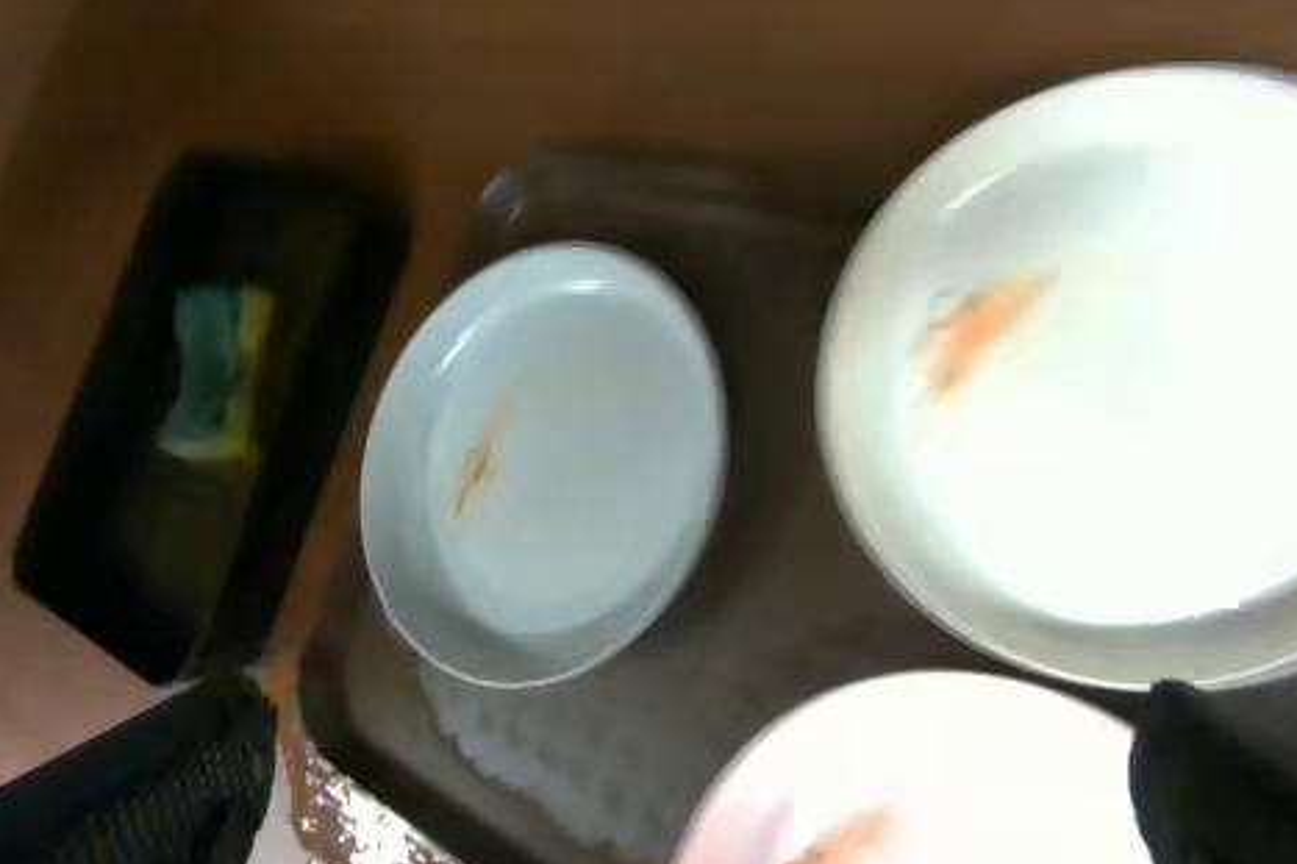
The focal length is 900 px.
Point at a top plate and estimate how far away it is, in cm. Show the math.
Position in the image: (1178, 301)
Opposite edges: (1104, 75), (1238, 612)
Size in the image = √((1238 - 1104)² + (612 - 75)²) = 553 px
Physical size ≈ 16.9 cm
Depth = focal length × physical size / size in the image = 900 × 16.9 / 553 = 27.5 cm
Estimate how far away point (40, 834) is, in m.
0.064
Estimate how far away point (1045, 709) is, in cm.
26.9
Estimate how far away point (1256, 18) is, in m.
0.310
